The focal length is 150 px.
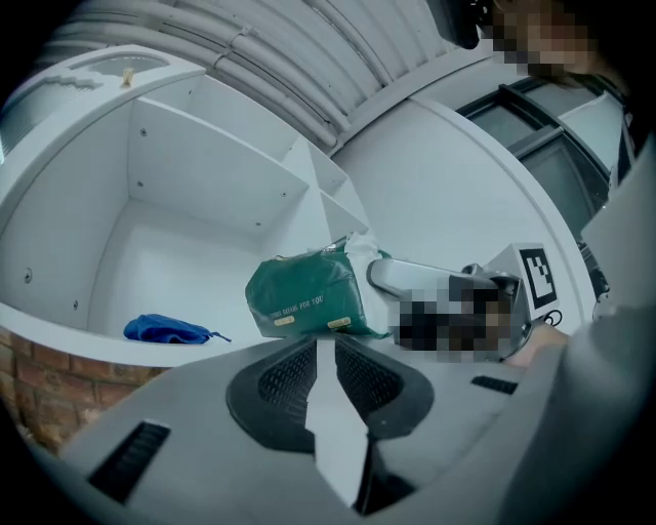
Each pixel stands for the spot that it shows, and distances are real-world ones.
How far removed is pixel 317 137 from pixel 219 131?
107.0cm

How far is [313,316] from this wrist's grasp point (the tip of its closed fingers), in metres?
0.022

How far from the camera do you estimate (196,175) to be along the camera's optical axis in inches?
8.98

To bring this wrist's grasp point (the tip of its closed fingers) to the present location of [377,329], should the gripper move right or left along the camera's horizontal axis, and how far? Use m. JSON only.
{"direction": "right", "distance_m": 0.026}

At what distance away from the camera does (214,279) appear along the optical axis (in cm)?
30.9

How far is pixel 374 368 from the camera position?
66 mm

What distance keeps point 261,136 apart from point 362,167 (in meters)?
0.842

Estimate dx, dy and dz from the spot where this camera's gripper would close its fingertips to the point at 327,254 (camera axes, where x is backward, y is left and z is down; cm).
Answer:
(-1.5, 0.8, -5.8)

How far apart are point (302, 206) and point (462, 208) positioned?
2.458ft

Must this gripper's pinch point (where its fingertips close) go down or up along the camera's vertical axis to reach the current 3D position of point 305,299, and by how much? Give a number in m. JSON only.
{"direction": "up", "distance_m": 0.021}

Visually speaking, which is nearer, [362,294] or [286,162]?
[362,294]

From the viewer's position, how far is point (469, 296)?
0.092 m

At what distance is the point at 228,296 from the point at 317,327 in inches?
11.97

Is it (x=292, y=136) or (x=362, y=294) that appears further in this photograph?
(x=292, y=136)

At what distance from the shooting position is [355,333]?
0.101 m

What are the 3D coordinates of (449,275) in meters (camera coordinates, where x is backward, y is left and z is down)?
(-0.099, -0.092, 0.011)

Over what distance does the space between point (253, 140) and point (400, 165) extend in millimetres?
849

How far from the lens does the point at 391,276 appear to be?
11.9 centimetres

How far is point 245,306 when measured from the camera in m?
0.339

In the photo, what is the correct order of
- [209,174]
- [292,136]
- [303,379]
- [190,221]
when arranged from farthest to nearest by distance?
1. [292,136]
2. [190,221]
3. [209,174]
4. [303,379]

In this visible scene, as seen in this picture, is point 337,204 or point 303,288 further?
point 337,204

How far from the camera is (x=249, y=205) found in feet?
1.106

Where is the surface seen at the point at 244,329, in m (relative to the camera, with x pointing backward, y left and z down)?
(-0.312, 0.190, 0.159)

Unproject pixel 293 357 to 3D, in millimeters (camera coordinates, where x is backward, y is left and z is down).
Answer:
(-79, 19, 56)

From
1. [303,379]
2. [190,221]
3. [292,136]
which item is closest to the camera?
[303,379]

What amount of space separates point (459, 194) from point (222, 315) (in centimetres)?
103.2

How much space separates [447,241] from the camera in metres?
0.609
